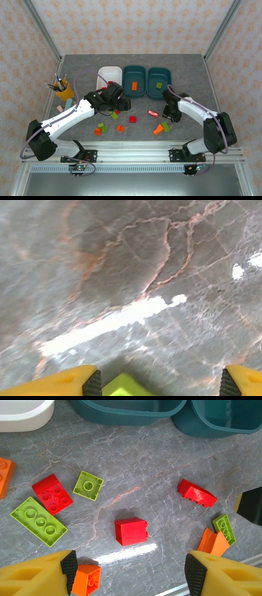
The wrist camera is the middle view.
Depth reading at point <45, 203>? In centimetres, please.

The depth is 10.0 cm.

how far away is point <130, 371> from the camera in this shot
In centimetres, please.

Around 13.2 cm.

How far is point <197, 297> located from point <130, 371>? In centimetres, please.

4.8 cm

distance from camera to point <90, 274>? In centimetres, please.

That's 11.1 cm.

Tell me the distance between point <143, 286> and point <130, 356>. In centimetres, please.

I'd say 3.5 cm.

